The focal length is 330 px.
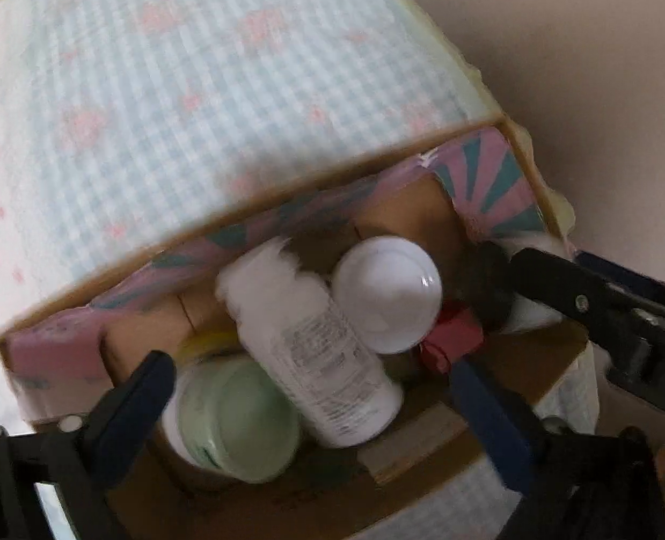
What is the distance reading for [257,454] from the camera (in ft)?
0.47

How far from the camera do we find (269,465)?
0.483 ft

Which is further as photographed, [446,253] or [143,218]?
[446,253]

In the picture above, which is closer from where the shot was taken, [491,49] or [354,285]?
[354,285]

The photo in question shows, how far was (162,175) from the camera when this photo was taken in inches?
8.17

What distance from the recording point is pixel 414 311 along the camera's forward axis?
192mm

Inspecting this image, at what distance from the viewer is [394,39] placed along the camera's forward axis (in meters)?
0.26

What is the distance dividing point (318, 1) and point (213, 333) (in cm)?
31.1

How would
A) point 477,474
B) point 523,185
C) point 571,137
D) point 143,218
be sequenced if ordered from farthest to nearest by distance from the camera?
1. point 571,137
2. point 477,474
3. point 143,218
4. point 523,185

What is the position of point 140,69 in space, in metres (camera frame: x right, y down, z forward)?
(-0.156, -0.167, 0.202)

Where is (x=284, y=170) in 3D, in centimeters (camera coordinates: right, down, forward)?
(-3.4, -7.2, 23.0)

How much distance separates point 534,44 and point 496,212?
13.77 inches

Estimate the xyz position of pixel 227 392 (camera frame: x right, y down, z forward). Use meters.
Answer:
(-0.048, 0.058, 0.142)

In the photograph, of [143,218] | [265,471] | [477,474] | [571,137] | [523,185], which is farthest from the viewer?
[571,137]

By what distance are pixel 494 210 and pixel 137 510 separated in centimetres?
30.1

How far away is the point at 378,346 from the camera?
0.19 meters

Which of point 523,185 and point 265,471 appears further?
point 523,185

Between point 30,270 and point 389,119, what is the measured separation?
31.8 centimetres

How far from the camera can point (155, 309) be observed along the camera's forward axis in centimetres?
19.8

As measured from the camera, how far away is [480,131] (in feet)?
0.59

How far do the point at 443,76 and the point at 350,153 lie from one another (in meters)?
0.14

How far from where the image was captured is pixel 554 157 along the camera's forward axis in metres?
0.41

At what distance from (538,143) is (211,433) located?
55.5 cm
